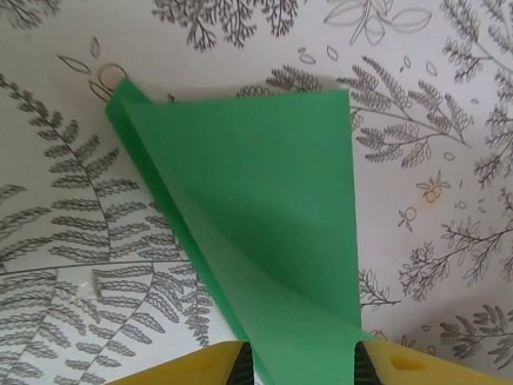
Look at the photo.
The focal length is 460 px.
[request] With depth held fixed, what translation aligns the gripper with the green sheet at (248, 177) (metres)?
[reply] left by 0.016m, then up by 0.015m
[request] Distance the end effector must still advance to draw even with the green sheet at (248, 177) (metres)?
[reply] 0.060m
